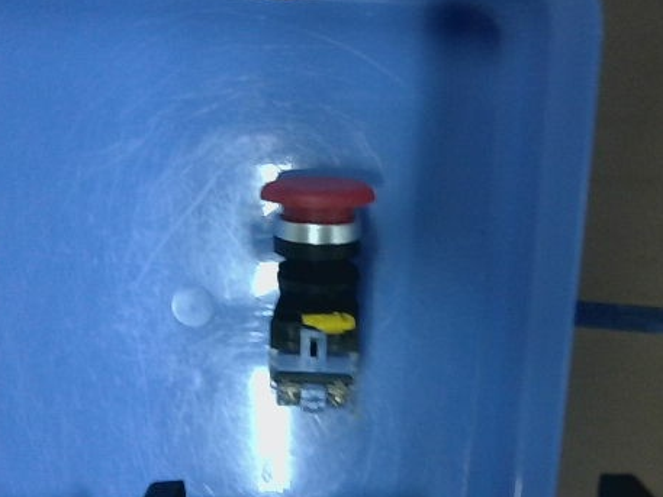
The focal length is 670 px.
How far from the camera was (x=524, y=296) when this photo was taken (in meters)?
0.224

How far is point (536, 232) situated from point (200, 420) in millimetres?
146

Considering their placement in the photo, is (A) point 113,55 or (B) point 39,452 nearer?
(A) point 113,55

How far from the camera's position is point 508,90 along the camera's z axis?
0.230 m

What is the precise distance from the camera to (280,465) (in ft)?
0.874

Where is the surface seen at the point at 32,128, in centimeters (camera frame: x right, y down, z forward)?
(-10.8, -4.3, 24.3)

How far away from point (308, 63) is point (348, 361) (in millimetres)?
104

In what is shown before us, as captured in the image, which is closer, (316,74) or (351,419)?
(316,74)

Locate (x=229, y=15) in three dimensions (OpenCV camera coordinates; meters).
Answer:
(-0.035, -0.081, 0.233)

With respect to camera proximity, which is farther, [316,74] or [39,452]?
[39,452]

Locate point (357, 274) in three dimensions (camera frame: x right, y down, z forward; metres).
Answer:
(0.009, 0.009, 0.228)

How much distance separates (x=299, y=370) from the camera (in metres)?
0.222

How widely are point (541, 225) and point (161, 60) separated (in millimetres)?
142

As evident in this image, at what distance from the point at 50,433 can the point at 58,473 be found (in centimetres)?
1.7

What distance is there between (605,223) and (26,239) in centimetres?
21.3

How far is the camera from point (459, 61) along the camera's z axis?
0.233 meters

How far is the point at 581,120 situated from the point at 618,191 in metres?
0.047

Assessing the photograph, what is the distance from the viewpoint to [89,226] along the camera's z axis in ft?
0.820

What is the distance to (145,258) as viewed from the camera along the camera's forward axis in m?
0.252

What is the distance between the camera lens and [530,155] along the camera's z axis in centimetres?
22.0

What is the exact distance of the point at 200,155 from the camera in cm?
24.3
